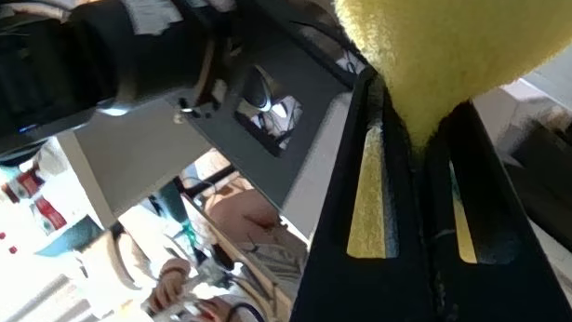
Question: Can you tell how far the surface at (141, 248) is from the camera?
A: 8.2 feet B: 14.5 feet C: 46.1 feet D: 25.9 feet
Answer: B

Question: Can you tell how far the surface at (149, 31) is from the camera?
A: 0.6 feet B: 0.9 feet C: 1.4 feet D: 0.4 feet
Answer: C

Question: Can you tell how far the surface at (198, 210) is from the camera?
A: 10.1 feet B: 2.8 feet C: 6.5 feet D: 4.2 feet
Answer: C

